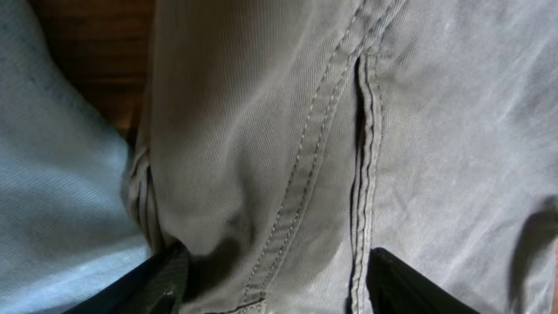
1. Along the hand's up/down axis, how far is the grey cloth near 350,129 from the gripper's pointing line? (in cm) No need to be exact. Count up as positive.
4
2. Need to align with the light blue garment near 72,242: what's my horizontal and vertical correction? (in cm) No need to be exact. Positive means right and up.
-6, 1
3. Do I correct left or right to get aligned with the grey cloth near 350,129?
right
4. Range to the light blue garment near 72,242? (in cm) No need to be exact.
8
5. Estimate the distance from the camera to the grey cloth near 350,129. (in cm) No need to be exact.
9
